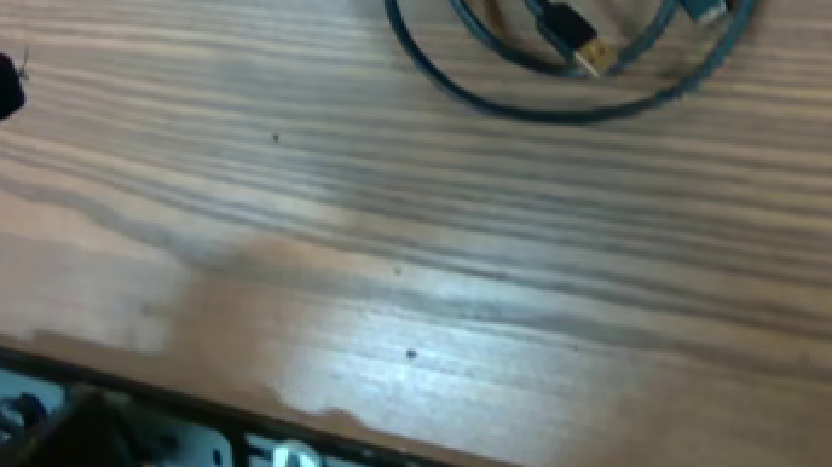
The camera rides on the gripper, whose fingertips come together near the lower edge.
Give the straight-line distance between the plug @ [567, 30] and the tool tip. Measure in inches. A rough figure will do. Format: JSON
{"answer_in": 8}

